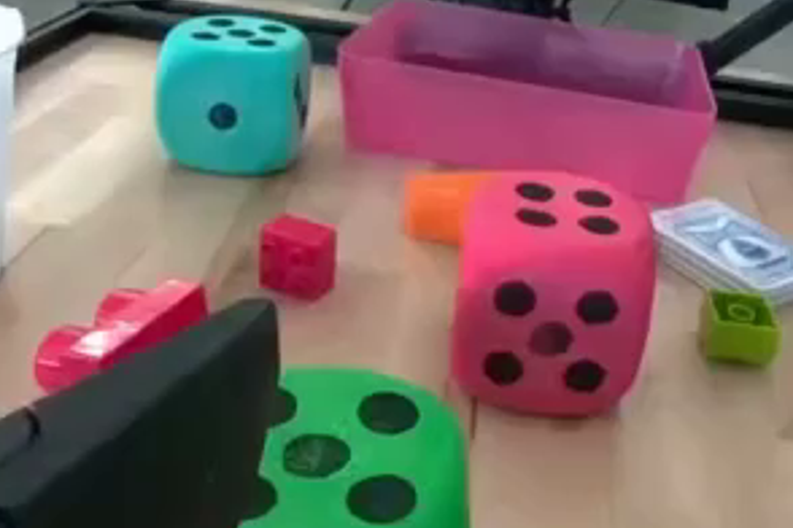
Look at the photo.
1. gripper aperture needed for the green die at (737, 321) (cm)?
3.7 centimeters
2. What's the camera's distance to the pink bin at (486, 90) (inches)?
21.7 inches
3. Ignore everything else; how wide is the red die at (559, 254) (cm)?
7.6 centimeters
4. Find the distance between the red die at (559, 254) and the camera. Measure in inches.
13.4 inches
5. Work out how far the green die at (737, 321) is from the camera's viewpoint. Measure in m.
0.420 meters
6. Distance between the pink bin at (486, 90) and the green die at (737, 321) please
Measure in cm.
21.9 centimeters
